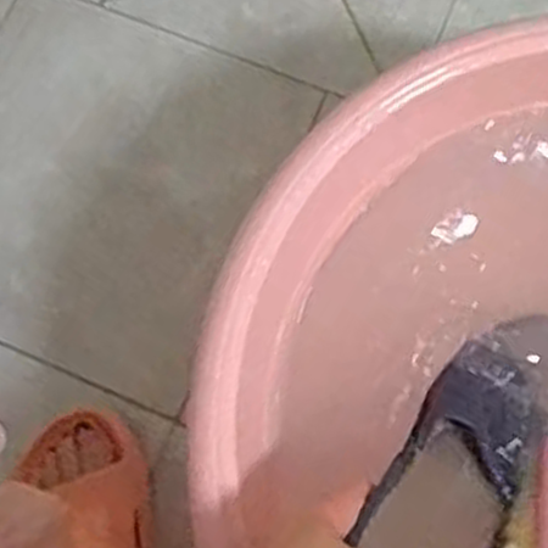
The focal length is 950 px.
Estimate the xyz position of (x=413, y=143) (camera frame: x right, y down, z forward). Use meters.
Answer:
(0.089, -0.083, 0.602)

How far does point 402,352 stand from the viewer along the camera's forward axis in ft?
1.93

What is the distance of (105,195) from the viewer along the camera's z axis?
0.82m

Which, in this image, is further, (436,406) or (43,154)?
(43,154)

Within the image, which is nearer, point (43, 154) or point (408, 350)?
point (408, 350)

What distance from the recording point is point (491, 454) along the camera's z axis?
56.2cm

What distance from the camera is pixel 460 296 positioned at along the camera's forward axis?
23.32 inches

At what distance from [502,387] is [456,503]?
75 mm

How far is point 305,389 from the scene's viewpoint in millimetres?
587

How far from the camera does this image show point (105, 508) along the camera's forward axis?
2.314 feet

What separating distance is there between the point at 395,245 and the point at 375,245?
0.040 feet

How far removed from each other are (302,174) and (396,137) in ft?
0.31

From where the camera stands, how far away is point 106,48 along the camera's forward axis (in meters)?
0.84

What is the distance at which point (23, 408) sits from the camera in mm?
762

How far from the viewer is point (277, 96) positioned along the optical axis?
0.80 m

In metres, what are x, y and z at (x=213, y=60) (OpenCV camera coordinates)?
(-0.052, -0.185, 0.815)

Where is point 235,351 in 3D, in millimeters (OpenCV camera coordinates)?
(-20, 40, 520)

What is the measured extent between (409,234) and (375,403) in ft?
0.35

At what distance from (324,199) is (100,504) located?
28.0 cm

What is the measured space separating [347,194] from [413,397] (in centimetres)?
12.8
